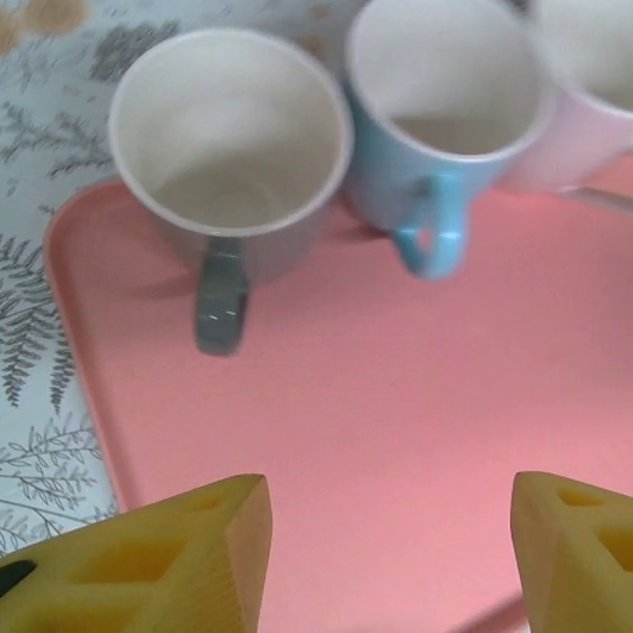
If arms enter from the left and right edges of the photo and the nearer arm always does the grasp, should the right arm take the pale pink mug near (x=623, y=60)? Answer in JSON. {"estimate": "yes"}
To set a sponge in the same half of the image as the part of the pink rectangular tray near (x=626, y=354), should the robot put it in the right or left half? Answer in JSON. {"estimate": "right"}
